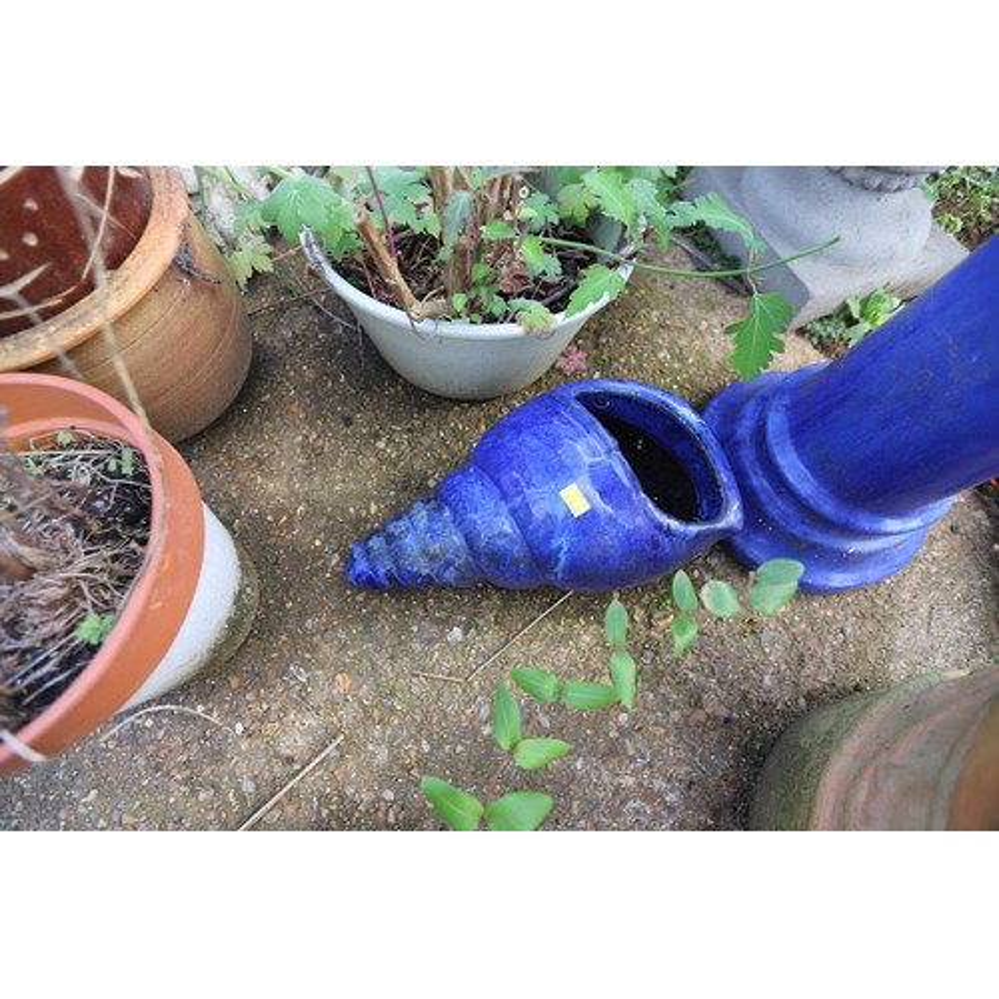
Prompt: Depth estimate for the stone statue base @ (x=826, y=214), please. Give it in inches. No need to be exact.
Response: approximately 42 in

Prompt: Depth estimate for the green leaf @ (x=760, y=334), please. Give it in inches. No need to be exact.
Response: approximately 34 in

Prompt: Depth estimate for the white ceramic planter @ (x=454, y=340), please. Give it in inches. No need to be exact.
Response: approximately 35 in

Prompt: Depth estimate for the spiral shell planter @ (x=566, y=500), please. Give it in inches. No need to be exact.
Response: approximately 32 in

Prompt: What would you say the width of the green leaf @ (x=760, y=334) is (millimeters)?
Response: approximately 50 mm

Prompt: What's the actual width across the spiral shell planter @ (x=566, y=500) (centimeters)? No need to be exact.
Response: approximately 19 cm

